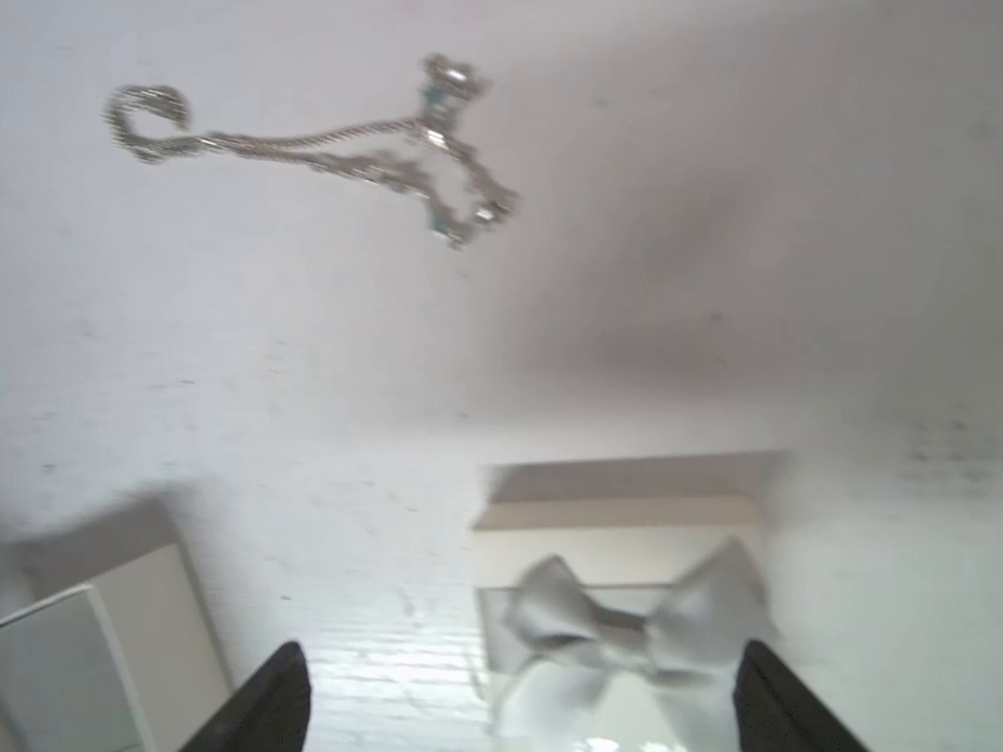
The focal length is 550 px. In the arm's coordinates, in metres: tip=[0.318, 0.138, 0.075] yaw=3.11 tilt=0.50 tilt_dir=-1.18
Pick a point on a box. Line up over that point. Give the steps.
Box: at (74, 694)
Going straight down, the gripper lands at: (564, 570)
Gap right in the image ~ -0.158 m
Gap up in the image ~ -0.053 m
Image right, in the arm's axes = (cos(yaw), sin(yaw)) = (cos(3.11), sin(3.11)) = (-1.000, 0.032)
Image up, in the arm's axes = (-sin(yaw), cos(yaw)) = (-0.032, -1.000)
Move = gap right * image right + gap up * image up = -0.158 * (-1.000, 0.032) + (-0.053) * (-0.032, -1.000) = (0.160, 0.048) m
New position = tip + move = (0.318, 0.138) + (0.160, 0.048) = (0.478, 0.186) m
Distance to move = sqrt(0.160**2 + 0.048**2) = 0.167 m
Lined up before the move (within 0.02 m)? 0.167 >= 0.02, so no
